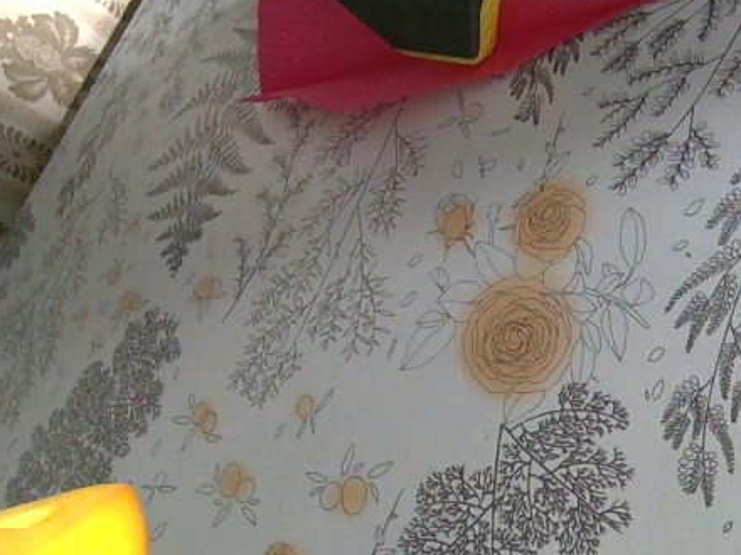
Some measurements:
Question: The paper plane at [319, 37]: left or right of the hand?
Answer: left

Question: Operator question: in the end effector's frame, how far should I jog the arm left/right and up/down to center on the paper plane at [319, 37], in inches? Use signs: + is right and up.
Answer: (-2.6, 1.5)

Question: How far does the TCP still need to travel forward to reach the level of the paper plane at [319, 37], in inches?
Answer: 9.9

